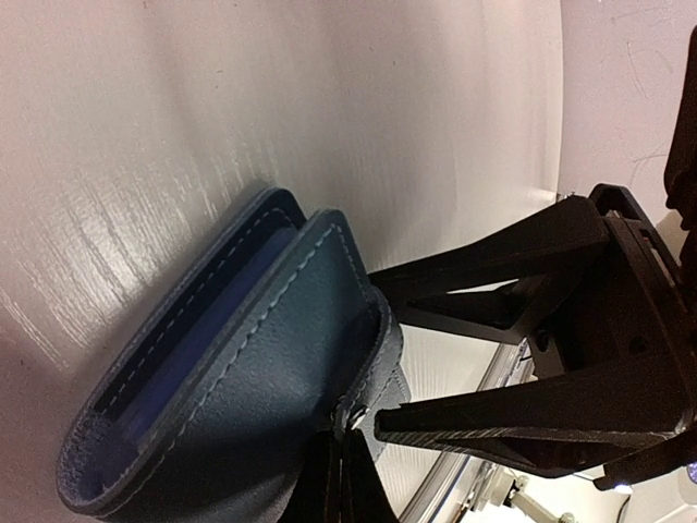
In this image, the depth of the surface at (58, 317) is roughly 48 mm.
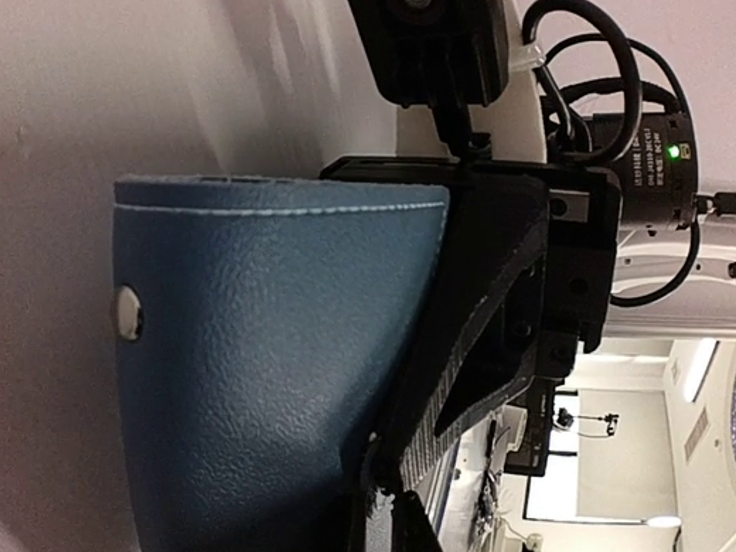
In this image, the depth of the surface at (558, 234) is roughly 140 mm.
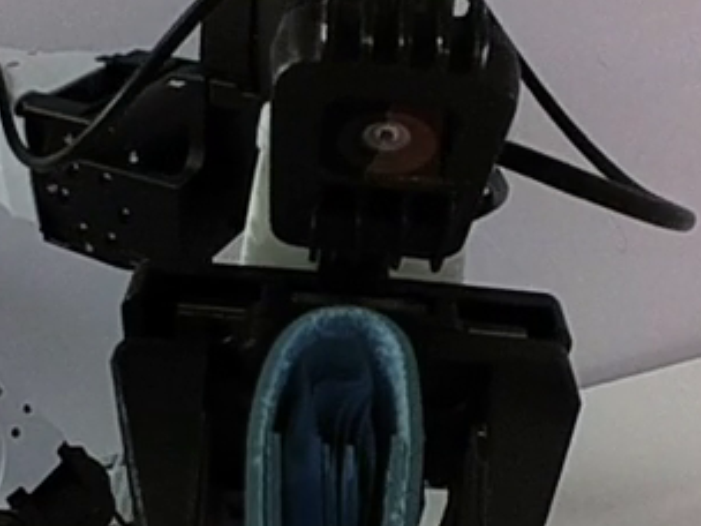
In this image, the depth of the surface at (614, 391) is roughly 644 mm.
